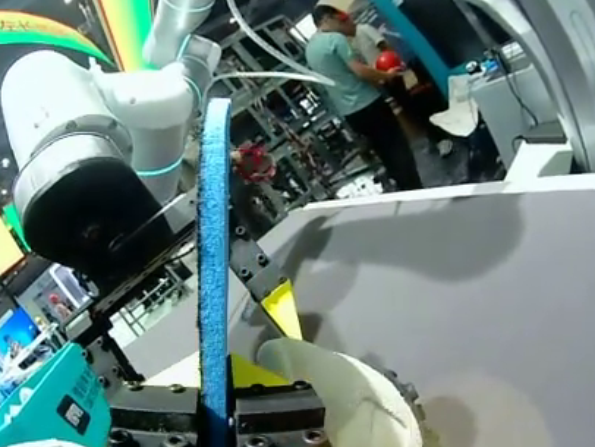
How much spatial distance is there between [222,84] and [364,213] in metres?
2.055

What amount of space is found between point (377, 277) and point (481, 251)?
5.14 inches

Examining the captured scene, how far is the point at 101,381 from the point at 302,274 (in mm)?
383

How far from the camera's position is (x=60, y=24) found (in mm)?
3119

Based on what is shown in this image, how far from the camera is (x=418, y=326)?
24.4 cm

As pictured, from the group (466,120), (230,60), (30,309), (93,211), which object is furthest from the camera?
(30,309)

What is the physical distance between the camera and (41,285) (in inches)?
178.87

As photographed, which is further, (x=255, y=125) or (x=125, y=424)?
(x=255, y=125)

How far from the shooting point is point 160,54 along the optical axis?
1.637 ft

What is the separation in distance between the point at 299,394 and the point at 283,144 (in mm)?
2462

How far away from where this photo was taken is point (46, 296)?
177.70 inches

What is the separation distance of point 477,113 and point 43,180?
6.891ft

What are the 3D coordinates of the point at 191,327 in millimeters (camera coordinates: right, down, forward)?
(-215, 217, 591)

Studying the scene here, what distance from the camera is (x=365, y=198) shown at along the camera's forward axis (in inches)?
25.03

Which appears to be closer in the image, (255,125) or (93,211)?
(93,211)

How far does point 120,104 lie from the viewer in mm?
251

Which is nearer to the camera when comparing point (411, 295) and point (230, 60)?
point (411, 295)

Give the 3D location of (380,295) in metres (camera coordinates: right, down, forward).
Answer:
(0.091, 0.075, 0.320)

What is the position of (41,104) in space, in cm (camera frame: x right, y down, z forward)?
(-18.7, -9.7, 16.4)

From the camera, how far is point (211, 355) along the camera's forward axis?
0.076m

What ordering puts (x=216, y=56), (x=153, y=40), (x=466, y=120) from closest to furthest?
(x=153, y=40), (x=216, y=56), (x=466, y=120)

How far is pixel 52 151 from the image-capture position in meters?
0.108

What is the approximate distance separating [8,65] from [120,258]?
17.891 ft
